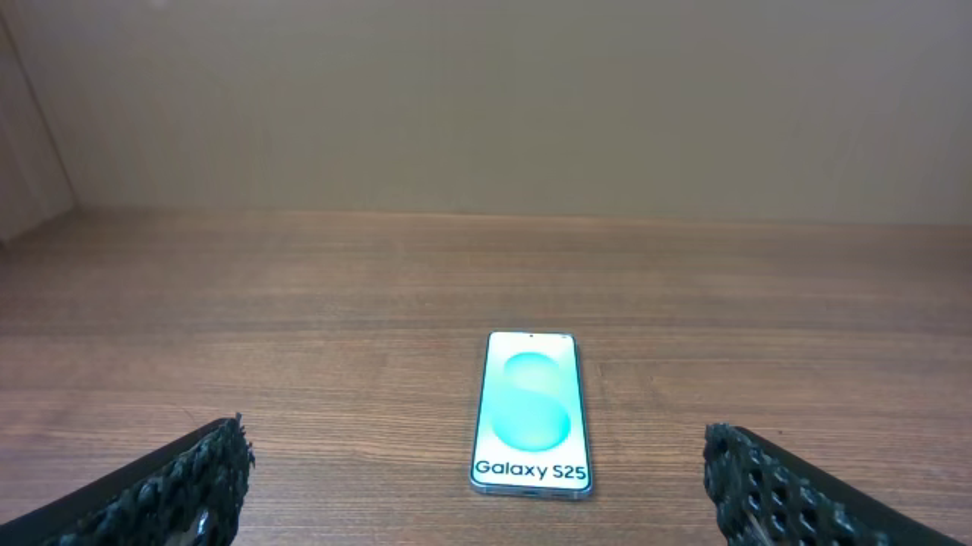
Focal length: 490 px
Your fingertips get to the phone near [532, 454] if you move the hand 3 cm to the right, 15 cm down and 15 cm forward.
